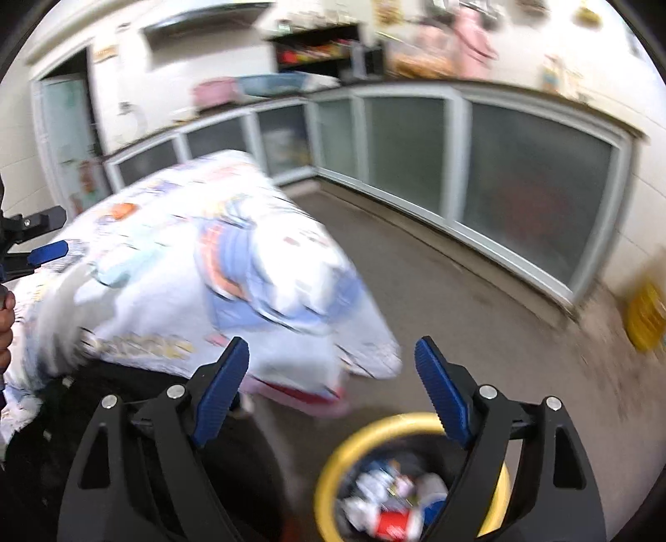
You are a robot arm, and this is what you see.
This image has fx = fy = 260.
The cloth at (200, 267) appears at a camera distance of 26.8 centimetres.
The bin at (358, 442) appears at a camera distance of 32.2 centimetres.
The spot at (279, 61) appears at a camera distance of 164.6 centimetres.
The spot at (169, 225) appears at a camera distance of 31.9 centimetres.
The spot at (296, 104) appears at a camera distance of 148.3 centimetres.
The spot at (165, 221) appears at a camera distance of 33.7 centimetres.
